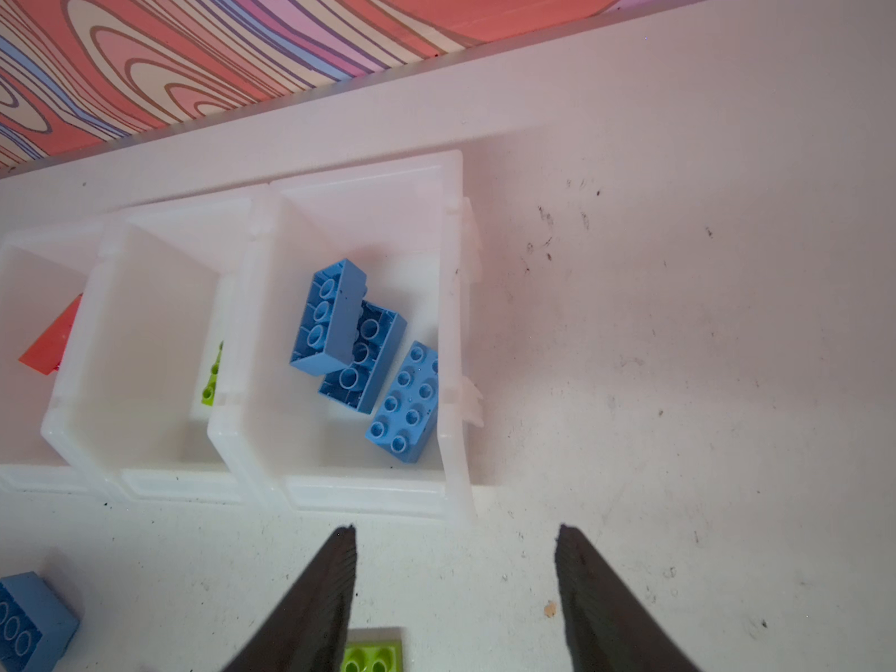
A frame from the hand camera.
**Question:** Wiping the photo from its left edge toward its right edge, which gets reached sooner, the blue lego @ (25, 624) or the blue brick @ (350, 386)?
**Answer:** The blue lego.

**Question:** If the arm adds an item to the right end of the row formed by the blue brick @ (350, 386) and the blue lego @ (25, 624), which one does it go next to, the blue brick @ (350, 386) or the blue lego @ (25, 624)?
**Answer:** The blue brick.

